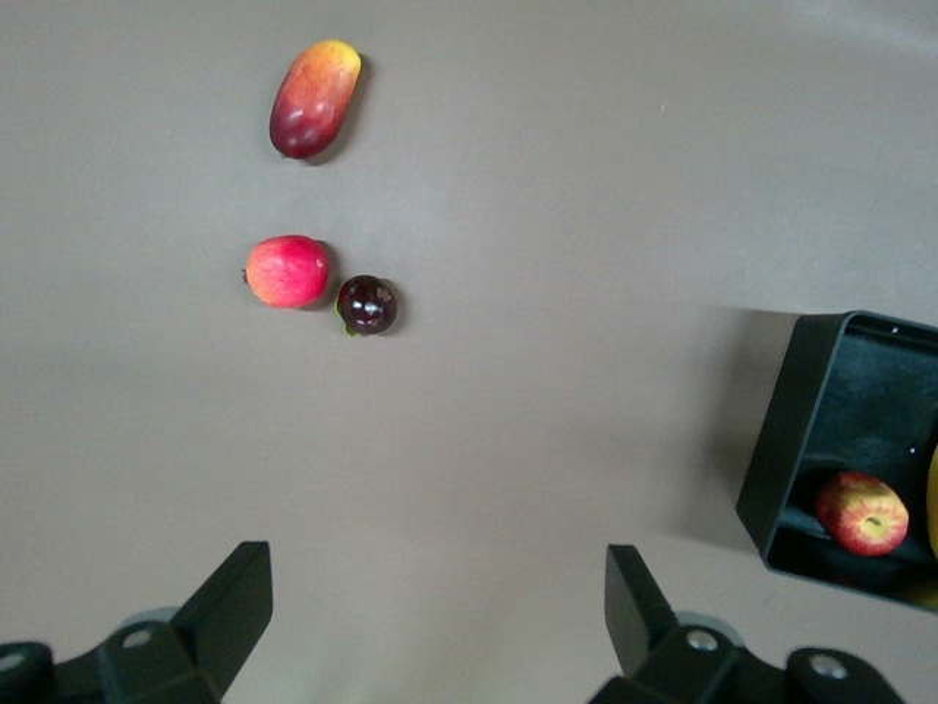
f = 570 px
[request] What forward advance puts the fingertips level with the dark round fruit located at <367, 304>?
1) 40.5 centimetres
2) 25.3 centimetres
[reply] 1
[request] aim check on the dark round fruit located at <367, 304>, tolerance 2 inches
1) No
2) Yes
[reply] 1
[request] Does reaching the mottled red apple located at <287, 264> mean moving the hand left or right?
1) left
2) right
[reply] 1
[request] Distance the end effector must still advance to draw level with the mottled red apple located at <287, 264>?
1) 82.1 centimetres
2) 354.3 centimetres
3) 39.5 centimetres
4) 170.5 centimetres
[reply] 3
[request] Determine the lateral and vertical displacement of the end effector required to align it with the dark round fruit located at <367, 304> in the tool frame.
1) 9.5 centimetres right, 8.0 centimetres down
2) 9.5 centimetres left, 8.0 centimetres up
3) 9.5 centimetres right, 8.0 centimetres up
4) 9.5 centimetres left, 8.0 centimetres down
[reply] 2
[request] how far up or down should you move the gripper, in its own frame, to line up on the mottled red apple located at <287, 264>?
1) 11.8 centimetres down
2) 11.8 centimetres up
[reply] 2
